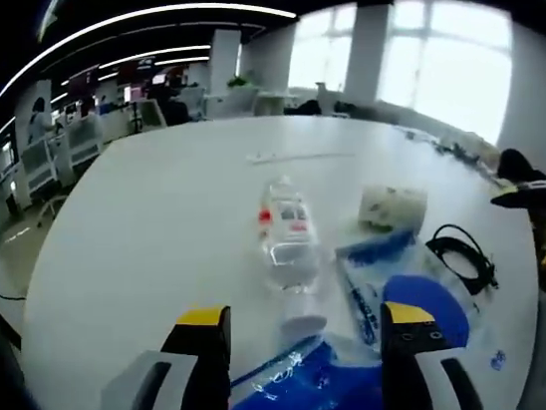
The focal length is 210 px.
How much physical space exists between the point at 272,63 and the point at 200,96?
271.8cm

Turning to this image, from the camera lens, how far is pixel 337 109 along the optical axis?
2500 millimetres

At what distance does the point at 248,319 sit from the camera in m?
0.15

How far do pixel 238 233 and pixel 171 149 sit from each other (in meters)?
0.42

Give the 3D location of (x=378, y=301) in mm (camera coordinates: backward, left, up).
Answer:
(-155, -90, -84)

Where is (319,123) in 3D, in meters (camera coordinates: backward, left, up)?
(-0.916, -0.206, 0.382)

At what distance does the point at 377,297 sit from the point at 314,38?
4278 mm

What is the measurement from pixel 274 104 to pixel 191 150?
8.912ft

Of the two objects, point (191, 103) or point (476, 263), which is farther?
point (191, 103)

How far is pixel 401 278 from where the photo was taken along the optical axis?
0.554 feet

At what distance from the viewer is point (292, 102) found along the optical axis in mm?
2857

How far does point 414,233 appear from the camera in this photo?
0.21 metres

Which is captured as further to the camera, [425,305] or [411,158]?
[411,158]

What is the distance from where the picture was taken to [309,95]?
3.44 m

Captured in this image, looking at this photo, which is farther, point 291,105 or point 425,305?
point 291,105

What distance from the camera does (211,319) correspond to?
88 millimetres

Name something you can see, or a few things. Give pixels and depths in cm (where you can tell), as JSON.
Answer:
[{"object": "thin white strip", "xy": [288, 157], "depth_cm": 47.9}, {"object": "blue plastic packet", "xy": [298, 391], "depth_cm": 8.9}, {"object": "black cable", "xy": [462, 255]}, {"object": "paper cup", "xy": [394, 207], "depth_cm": 22.3}, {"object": "clear plastic bottle", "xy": [288, 236]}, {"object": "large white table", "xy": [158, 211], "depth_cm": 27.6}]

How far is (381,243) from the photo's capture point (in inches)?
7.79
